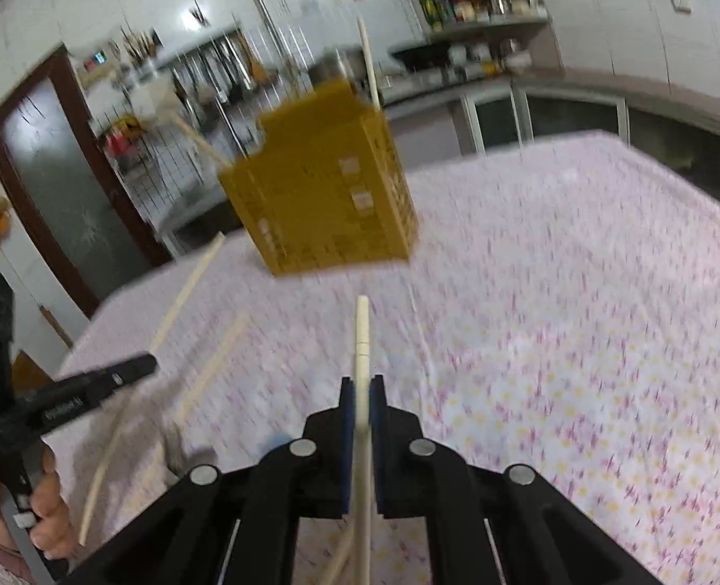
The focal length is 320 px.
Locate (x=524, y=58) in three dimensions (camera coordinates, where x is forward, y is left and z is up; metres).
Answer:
(1.250, -0.901, 1.294)

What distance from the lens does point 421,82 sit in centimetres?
102.1

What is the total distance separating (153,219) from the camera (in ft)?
4.258

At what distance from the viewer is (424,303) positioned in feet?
0.762

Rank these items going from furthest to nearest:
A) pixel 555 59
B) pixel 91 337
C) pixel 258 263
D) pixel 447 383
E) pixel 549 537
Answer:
pixel 555 59 > pixel 91 337 > pixel 258 263 > pixel 447 383 > pixel 549 537

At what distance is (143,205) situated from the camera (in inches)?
49.05

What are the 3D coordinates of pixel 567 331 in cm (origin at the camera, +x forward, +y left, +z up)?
(16.6, -12.6, -2.3)

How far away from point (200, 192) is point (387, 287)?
41.36 inches

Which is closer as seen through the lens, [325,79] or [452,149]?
[325,79]

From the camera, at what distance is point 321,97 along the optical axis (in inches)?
10.57

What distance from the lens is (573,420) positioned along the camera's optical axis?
0.126 meters

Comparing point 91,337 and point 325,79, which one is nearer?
point 91,337

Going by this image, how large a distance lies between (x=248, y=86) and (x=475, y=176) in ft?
3.929

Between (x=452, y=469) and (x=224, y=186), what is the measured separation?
0.298 meters

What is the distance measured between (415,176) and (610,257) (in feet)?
0.938

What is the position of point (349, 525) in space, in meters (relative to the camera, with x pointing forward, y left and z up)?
(0.128, 0.005, -0.114)

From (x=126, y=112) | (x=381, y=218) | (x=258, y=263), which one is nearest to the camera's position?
(x=381, y=218)

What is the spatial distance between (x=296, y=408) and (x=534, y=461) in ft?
0.481

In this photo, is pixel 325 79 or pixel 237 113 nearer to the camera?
pixel 325 79

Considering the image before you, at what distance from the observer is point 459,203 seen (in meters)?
0.323

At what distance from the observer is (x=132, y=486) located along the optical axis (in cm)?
18.0

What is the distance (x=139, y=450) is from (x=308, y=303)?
21.1 cm

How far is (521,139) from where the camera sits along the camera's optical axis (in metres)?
1.229
